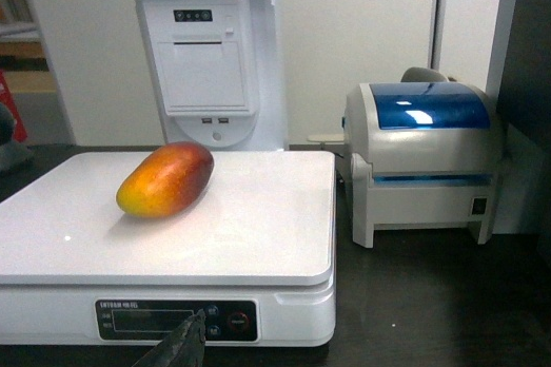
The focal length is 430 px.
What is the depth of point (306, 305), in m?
0.344
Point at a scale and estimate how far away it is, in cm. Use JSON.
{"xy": [72, 285], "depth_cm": 34.0}
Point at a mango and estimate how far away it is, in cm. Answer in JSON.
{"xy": [165, 184], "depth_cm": 38.6}
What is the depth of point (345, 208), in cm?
60.7
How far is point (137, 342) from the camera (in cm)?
34.7
